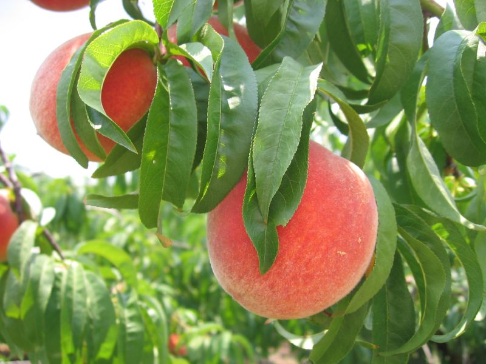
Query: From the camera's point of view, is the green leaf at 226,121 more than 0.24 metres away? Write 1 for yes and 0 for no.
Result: 1
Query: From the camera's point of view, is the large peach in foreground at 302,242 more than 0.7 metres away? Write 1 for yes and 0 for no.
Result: 0
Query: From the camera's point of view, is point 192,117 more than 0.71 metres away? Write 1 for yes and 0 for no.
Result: 0
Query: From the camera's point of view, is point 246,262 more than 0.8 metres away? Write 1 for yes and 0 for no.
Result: 0
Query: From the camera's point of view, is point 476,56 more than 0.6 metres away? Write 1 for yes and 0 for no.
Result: 0
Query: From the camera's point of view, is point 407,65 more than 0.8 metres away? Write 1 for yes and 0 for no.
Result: 0
